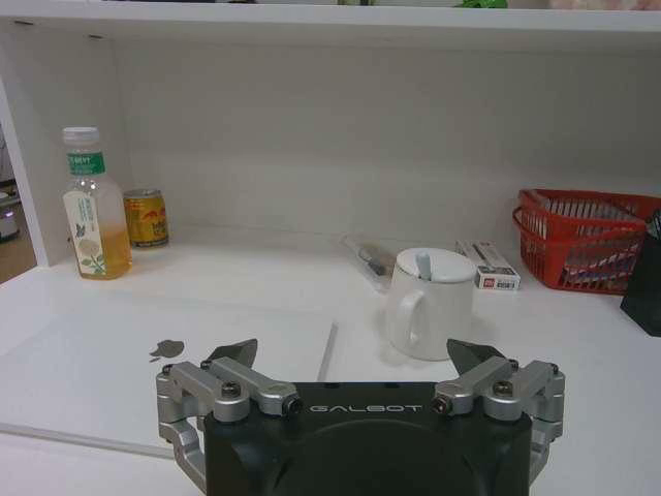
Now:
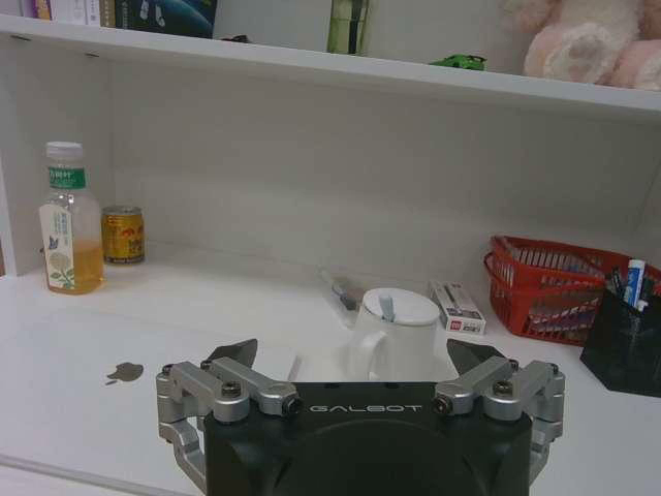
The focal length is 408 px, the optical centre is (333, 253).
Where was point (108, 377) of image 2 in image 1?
[152, 355]
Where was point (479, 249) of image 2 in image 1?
[508, 204]
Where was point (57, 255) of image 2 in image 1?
[85, 242]
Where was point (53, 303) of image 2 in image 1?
[87, 289]
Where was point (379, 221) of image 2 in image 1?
[401, 184]
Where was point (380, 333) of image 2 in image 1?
[418, 292]
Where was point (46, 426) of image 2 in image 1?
[99, 404]
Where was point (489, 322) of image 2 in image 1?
[523, 278]
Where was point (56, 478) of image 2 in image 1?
[115, 452]
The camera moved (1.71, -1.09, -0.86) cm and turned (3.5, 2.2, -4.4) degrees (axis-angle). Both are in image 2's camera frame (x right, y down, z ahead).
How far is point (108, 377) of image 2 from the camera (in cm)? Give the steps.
Match in image 1: (152, 355)
Lens distortion: small
With the camera's turn undone = (152, 355) rotated by (-3.5, -2.2, 4.4) degrees = (121, 369)
Parallax in x = 121 - 108 = 13 px
Pixels from centre = 121 - 333 = -212 px
Depth = (focal length * move right - pixels from centre * move ahead) / parallax = (408 * 1.71 - (-212) * (-0.86)) / 13 = (697.68 - 182.32) / 13 = 515.36 / 13 = 39.6 cm
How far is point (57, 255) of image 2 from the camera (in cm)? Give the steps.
Match in image 1: (85, 242)
Lens distortion: small
With the camera's turn undone = (85, 242) rotated by (-3.5, -2.2, 4.4) degrees = (64, 247)
Parallax in y = 247 - 255 = -8 px, too small to triangulate
Depth ~ 54.2 cm
